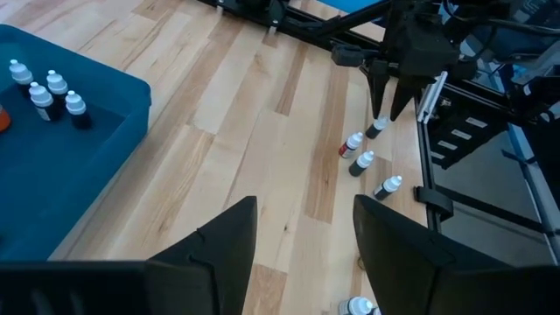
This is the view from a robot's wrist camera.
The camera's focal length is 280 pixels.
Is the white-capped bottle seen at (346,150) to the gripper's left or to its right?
Right.
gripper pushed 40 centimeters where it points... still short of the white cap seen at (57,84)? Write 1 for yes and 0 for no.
0
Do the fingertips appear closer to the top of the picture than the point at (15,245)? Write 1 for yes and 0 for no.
1.
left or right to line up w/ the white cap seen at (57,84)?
Left.
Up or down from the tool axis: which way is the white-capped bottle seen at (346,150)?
Down.
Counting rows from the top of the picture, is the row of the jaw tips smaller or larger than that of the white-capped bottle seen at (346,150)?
Larger.
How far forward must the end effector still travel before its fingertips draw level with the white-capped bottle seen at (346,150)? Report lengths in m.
Approximately 0.296 meters.
